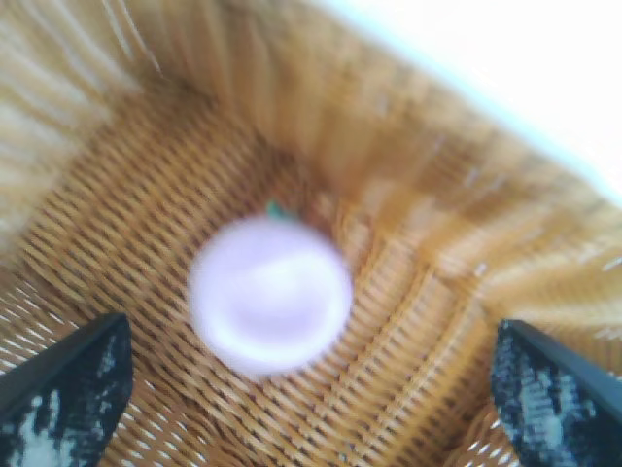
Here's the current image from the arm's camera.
Query: How far away from the viewer does the spot at [569, 360] sit?
Result: The spot at [569, 360] is at a depth of 99mm.
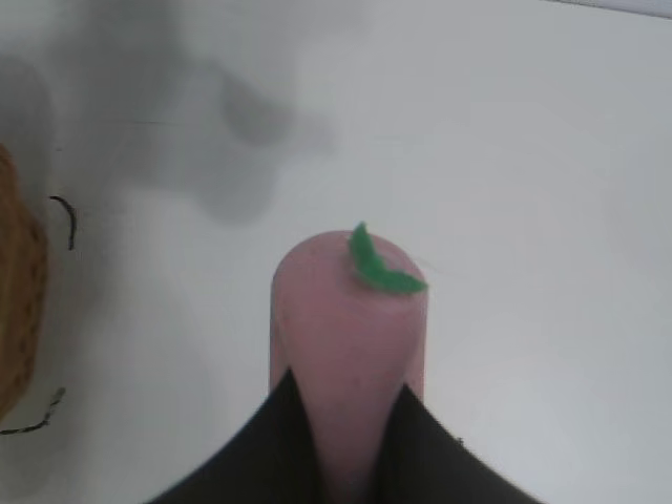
Query: How far away from the viewer does the spot at [523, 297] sit?
Result: The spot at [523, 297] is at a depth of 338mm.
